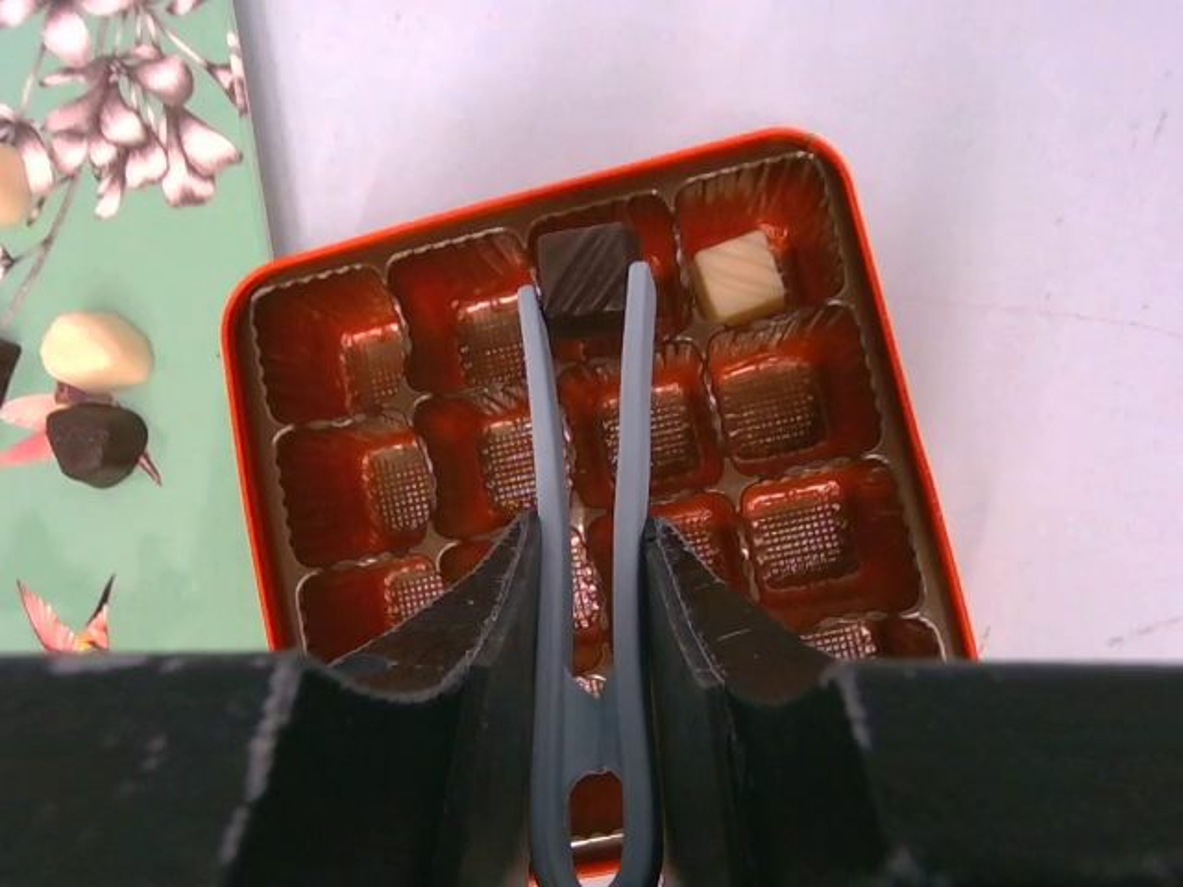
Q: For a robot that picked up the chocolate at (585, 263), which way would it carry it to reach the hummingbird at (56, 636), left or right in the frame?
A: left
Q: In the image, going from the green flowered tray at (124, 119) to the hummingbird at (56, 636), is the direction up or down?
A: down
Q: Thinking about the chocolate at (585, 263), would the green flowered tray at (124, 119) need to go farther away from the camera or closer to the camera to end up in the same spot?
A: closer
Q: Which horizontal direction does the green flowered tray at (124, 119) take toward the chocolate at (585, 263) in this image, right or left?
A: right
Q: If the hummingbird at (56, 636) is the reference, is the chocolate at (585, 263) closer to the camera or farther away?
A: closer
